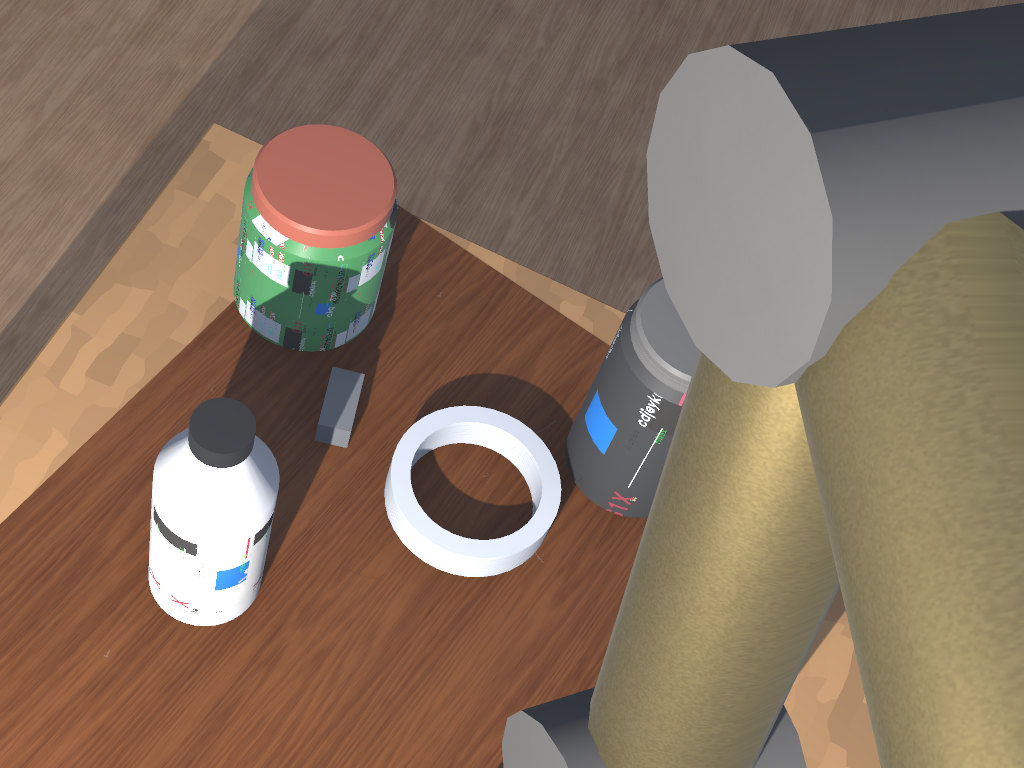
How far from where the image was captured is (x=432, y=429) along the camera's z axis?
87.9 cm

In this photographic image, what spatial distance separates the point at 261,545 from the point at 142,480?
0.390 feet

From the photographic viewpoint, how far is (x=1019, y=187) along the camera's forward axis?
0.362 metres

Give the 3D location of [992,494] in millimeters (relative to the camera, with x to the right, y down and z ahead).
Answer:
(103, 24, 329)

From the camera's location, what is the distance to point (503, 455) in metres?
0.908

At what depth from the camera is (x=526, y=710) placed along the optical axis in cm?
59.5

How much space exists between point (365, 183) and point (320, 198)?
0.028 m

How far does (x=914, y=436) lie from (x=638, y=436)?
1.614ft

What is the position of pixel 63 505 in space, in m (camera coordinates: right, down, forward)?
(-0.243, 0.066, 0.831)

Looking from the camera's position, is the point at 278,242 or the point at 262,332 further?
the point at 262,332

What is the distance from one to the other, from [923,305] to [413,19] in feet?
6.595

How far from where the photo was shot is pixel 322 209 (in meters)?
0.832

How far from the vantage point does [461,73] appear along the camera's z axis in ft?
7.338

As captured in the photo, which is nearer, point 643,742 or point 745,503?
point 745,503

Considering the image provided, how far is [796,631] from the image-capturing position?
1.604 ft

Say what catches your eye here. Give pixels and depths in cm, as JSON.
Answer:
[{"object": "bottle", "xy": [211, 515], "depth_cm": 71.8}, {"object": "block", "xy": [339, 407], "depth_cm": 88.0}]

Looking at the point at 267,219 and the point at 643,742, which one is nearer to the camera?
the point at 643,742

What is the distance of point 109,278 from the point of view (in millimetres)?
916
